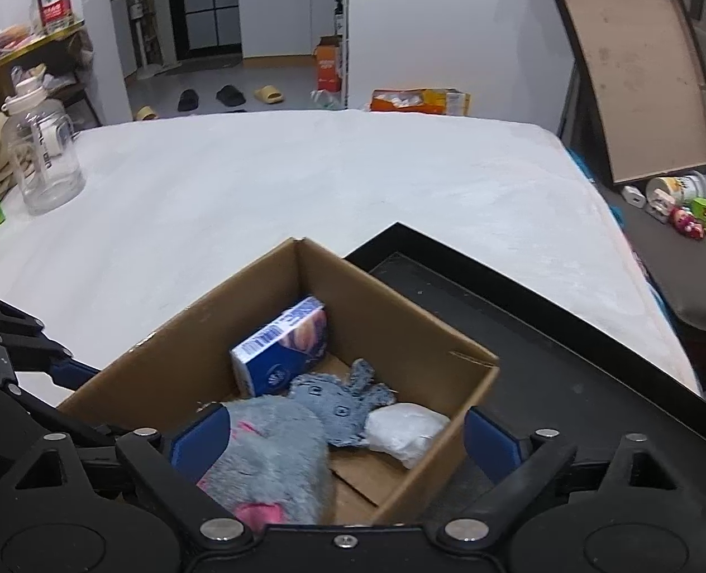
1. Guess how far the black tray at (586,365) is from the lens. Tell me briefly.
About 32 centimeters.
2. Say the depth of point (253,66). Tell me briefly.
241 centimeters or so.
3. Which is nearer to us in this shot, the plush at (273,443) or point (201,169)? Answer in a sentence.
I'd say the plush at (273,443).
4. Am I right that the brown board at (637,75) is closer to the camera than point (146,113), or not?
yes
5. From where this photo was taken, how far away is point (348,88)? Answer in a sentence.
Point (348,88) sits about 151 centimeters away.
